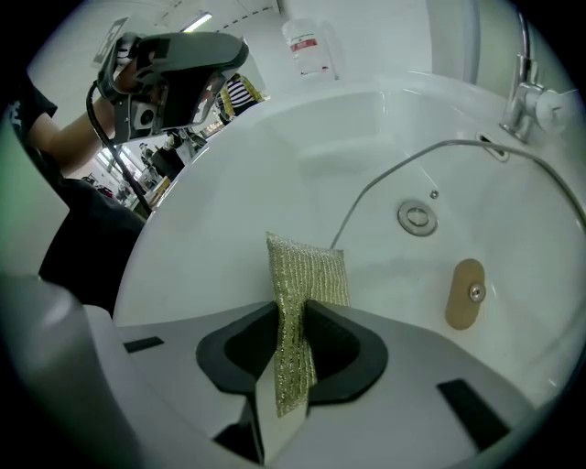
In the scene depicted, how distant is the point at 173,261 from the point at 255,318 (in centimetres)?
11.2

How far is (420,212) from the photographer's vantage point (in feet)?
0.568

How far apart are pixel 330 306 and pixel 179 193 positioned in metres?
0.196

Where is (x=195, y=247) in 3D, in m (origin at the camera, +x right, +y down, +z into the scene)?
(-0.116, 0.017, 0.143)

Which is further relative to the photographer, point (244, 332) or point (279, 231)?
point (279, 231)

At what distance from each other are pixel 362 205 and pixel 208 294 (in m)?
0.254

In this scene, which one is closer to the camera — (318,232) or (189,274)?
(189,274)

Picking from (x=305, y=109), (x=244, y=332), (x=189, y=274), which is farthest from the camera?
(x=305, y=109)

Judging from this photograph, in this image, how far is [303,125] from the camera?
294 millimetres

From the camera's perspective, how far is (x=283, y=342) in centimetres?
9.4

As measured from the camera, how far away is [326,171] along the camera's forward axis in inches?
10.79

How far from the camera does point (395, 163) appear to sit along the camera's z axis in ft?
0.749

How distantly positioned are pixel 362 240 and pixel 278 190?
0.180m

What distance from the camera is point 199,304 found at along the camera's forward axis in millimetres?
126

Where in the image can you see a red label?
(307, 44)

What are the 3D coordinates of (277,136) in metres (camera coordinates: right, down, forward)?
(-0.040, -0.247, 0.311)

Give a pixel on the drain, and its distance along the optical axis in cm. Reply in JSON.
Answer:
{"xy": [417, 217], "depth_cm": 17.2}

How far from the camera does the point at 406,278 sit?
141 mm

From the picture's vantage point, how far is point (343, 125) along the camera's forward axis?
0.924 feet
